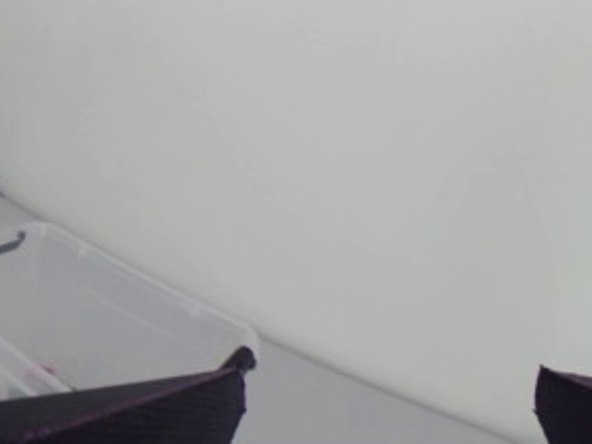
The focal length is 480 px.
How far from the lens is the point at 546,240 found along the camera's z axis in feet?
2.023

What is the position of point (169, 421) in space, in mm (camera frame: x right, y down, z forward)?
(-22, 32, 72)

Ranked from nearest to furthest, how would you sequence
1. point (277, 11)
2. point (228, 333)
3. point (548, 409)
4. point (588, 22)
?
point (548, 409) < point (228, 333) < point (588, 22) < point (277, 11)

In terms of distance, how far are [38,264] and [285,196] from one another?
37.8cm

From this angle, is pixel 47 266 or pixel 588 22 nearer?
pixel 47 266

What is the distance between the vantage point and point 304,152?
703mm

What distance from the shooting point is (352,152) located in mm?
682

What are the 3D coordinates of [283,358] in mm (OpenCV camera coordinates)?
(-23, 208, 717)

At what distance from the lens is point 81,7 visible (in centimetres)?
78.4

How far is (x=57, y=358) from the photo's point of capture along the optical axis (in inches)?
18.63

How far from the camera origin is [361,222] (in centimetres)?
69.5

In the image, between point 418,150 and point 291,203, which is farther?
point 291,203

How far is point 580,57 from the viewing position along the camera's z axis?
55.8cm

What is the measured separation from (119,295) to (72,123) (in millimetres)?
524

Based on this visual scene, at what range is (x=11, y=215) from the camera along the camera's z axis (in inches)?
33.32

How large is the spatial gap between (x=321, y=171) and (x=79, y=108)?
0.483 m

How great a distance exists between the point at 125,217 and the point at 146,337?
0.430 metres

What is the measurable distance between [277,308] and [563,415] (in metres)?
0.694

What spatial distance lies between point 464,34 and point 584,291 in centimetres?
41.7

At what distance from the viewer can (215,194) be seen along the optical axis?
0.758m

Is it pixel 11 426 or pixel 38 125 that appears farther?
pixel 38 125

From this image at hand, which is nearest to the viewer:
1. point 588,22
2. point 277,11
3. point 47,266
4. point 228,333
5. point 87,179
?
point 228,333

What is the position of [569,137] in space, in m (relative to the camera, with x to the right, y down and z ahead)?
(0.374, -0.125, 0.583)
